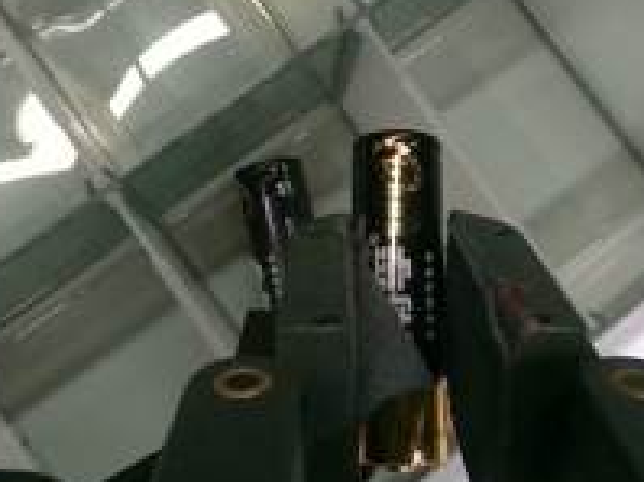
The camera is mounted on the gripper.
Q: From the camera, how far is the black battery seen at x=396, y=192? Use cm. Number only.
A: 9
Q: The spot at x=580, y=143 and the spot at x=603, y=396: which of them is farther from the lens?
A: spot at x=580, y=143
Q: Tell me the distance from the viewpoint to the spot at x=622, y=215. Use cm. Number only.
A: 16
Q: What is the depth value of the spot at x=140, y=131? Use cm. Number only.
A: 15
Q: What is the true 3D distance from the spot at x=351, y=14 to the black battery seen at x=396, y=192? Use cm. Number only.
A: 4
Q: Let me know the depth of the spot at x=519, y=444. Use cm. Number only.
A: 7
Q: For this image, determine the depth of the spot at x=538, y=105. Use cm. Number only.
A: 16
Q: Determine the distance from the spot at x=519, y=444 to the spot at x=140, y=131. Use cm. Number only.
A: 11
